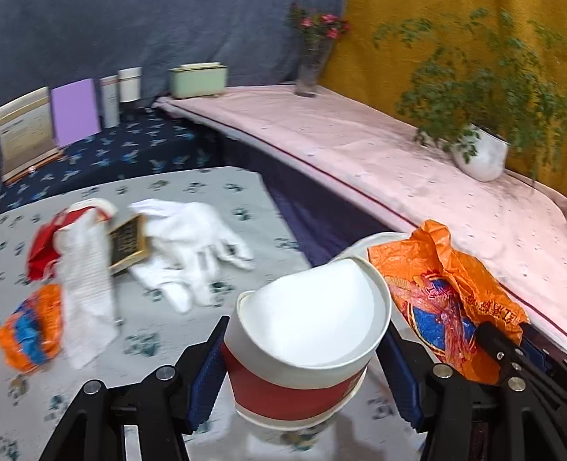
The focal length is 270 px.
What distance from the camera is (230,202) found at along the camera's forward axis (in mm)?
409

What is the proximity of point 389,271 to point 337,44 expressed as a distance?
116.0cm

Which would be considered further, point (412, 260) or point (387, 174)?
point (387, 174)

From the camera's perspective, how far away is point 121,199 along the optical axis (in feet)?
1.28

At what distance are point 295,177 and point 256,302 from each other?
65.0cm

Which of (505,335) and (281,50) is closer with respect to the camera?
(505,335)

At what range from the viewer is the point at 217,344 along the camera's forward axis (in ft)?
0.28

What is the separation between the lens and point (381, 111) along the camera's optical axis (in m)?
1.02

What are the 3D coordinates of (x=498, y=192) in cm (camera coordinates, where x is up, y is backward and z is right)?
(11.4, -55.9, 57.5)

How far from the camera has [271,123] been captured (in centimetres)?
59.4

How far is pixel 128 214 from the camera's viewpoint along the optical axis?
14.17 inches

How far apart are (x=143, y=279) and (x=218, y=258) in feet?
0.30

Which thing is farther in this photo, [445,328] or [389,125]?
[389,125]

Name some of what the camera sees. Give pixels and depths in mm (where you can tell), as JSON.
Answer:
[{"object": "squashed paper cup", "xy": [301, 344], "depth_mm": 69}, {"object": "white glove", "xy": [191, 243], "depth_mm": 275}, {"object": "white mesh strip", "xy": [83, 282]}, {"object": "potted plant", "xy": [482, 155], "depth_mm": 542}, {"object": "small dark gold-edged packet", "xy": [127, 243], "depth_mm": 260}, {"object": "red wrapper", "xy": [43, 247]}]

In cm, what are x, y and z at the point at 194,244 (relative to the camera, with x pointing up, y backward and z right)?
(-1.4, -27.7, -9.5)

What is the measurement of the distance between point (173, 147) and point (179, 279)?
0.56 meters

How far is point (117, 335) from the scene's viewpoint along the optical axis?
216 mm

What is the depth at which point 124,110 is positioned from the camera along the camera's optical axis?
2.694 feet
